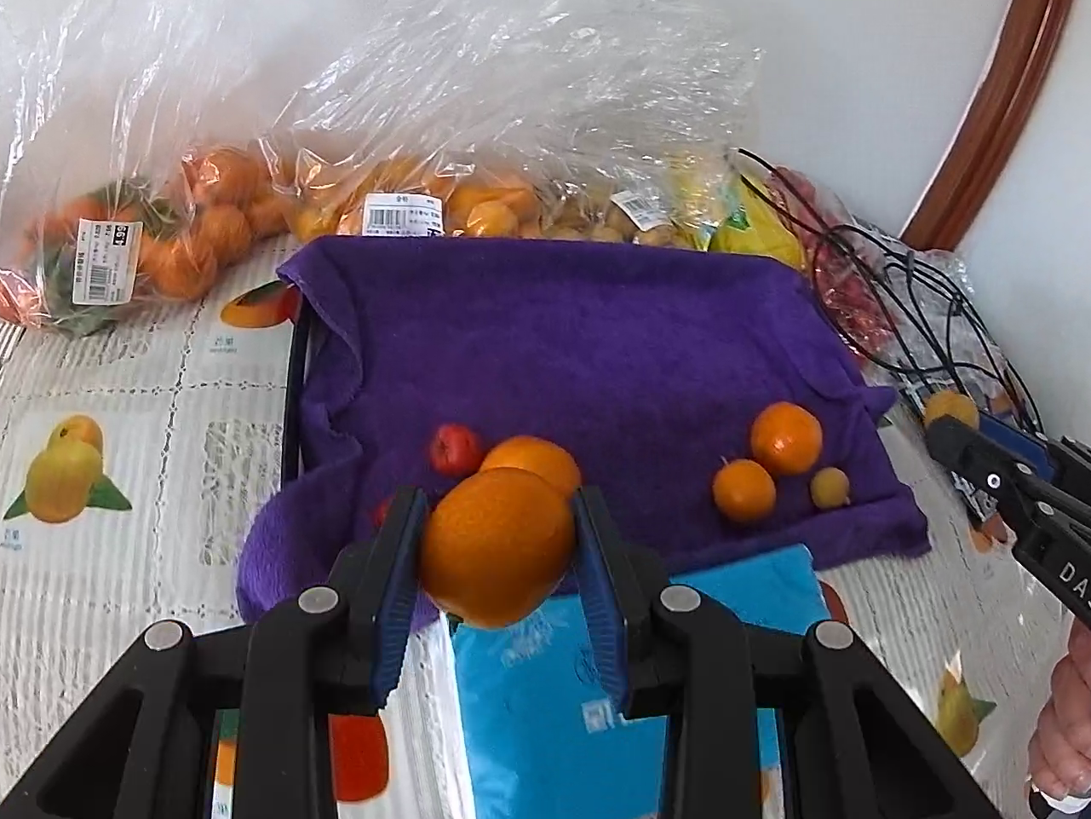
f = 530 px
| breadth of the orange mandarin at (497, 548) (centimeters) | 2.9 |
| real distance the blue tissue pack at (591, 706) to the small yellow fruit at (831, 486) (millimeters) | 202 |
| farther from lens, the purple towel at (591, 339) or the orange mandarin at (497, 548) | purple towel |
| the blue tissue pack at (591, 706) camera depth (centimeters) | 13.7 |
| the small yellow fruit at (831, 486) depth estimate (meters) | 0.252 |
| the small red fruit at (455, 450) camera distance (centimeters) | 23.2 |
